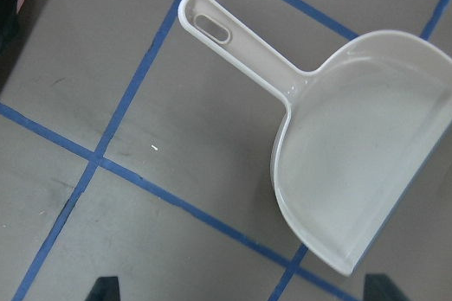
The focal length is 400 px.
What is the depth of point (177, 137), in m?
0.421
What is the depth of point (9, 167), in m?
0.415
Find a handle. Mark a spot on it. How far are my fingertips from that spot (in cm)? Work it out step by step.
Where the fingertips would meet: at (241, 277), depth ≈ 15.9 cm
Handle: at (202, 16), depth ≈ 41.0 cm
Ahead = object depth - fingertip depth = 41.0 - 15.9 = 25.1 cm
Right of the fingertips ≈ -2.1 cm
Down from the fingertips ≈ -20.4 cm
Distance = sqrt(ahead^2 + right^2 + down^2) = sqrt(25.1^2 + (-2.1)^2 + (-20.4)^2) = 32.4 cm
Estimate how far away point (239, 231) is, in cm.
43.3
